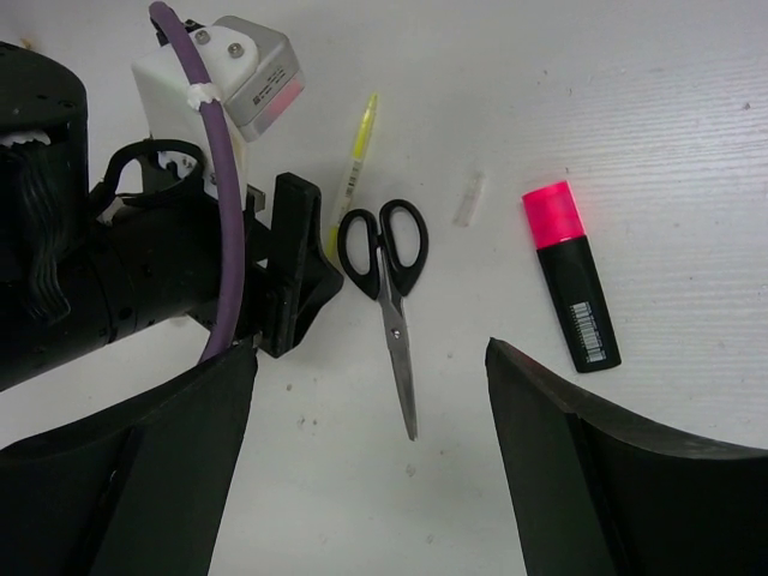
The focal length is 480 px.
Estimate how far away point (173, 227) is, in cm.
20.9
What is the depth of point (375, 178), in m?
0.321
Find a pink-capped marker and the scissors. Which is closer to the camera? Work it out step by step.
Pink-capped marker: pixel (567, 261), depth ≈ 25.7 cm
Scissors: pixel (388, 281), depth ≈ 31.3 cm
Compare the depths: 25.7 < 31.3
Closer: pink-capped marker
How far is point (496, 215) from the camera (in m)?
0.287
